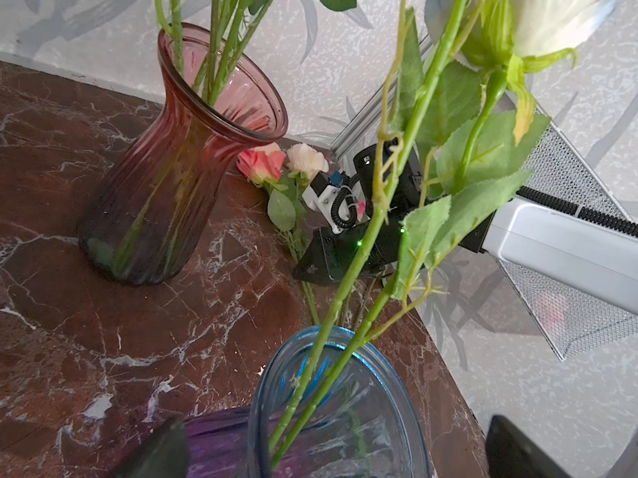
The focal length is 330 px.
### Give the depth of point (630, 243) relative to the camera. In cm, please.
About 26.7 cm.

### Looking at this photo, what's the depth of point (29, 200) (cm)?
About 33.0 cm.

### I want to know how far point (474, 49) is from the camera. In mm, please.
Roughly 151 mm from the viewpoint.

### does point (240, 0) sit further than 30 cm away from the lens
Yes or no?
no

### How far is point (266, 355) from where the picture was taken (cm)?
I'd estimate 40.5 cm.

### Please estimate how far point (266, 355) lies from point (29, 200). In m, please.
About 0.277 m.

